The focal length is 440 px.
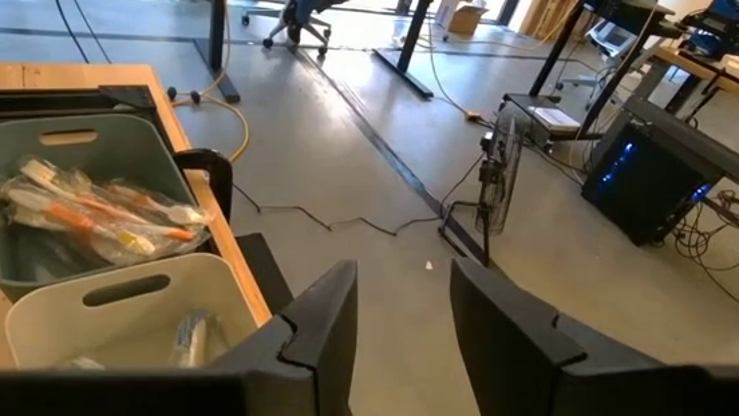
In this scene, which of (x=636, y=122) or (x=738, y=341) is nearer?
(x=738, y=341)

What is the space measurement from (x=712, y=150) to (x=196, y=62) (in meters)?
2.83

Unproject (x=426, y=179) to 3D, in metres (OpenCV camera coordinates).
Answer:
(0.293, -0.146, 2.226)

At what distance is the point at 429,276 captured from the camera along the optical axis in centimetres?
171.1

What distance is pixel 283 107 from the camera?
2399 mm

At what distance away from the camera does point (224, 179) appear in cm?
51.9

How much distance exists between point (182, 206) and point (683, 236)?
2791mm

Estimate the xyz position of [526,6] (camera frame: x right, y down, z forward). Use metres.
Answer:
(1.791, -2.305, 4.847)

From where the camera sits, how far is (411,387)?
52.67 inches

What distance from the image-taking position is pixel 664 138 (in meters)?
2.22

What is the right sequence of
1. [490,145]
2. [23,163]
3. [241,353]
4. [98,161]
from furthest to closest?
1. [490,145]
2. [98,161]
3. [23,163]
4. [241,353]

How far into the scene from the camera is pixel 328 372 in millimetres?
67

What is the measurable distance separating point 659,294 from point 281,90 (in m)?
2.25

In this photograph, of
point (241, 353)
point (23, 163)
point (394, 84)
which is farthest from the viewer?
point (394, 84)

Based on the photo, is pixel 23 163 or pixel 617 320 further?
pixel 617 320

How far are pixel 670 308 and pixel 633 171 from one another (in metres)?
0.74

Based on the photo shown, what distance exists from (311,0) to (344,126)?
3.064ft

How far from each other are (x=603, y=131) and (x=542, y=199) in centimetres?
96.4

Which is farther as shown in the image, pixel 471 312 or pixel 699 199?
pixel 699 199

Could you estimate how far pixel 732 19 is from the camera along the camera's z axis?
91.57 inches

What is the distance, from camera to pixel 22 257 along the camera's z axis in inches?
14.41

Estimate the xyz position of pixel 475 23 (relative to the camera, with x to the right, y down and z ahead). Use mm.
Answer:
(1067, -1855, 4283)

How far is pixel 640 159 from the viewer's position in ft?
7.47
